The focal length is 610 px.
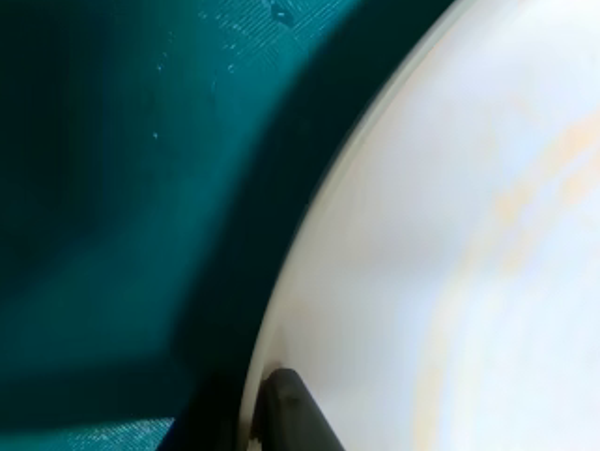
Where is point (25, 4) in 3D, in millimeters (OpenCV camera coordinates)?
(-36, -29, 74)

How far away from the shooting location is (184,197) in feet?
0.288

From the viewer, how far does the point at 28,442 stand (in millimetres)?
92

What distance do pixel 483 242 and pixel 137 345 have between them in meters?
0.058

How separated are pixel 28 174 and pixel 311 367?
5.3cm

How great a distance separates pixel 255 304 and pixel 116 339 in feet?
0.071

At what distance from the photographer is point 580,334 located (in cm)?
11.7

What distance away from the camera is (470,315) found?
10.8 cm

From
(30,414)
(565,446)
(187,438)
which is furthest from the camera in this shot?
(565,446)

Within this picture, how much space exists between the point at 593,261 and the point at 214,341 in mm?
69

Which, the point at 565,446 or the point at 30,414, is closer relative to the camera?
the point at 30,414

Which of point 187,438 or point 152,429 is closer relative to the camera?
point 187,438

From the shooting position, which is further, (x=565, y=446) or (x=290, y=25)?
(x=565, y=446)

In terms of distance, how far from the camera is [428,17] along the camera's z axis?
91 millimetres

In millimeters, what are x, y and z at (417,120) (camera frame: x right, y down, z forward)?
(18, -16, 94)

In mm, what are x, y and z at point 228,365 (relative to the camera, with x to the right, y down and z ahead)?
(-12, 22, 98)

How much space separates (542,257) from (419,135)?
3.3 cm

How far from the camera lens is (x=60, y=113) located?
0.079m

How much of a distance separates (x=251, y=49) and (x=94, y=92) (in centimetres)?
2.3

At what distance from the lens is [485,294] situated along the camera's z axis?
10.7 cm

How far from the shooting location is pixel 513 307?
110mm

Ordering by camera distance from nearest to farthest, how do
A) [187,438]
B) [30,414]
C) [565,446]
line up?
[187,438], [30,414], [565,446]

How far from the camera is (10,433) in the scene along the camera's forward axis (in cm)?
9.1
